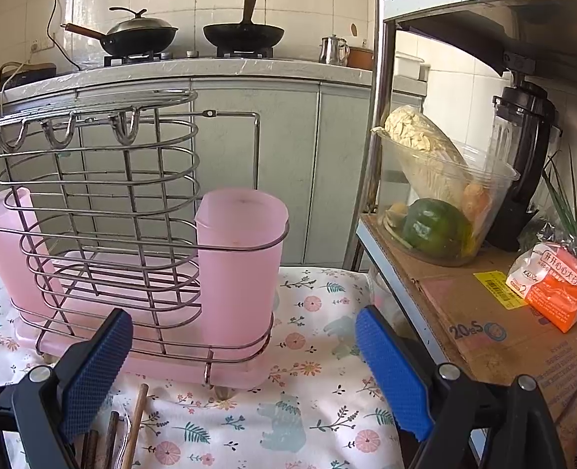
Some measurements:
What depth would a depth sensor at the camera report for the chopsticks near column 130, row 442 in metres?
0.180m
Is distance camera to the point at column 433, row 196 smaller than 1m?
yes
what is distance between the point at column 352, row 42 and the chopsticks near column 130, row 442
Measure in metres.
1.409m
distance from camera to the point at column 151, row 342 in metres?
0.239m
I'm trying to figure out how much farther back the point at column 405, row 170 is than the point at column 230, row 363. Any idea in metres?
0.225m
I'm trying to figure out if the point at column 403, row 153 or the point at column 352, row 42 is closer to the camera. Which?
the point at column 403, row 153
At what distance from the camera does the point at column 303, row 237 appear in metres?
1.127m
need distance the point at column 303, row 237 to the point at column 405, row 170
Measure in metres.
0.688m
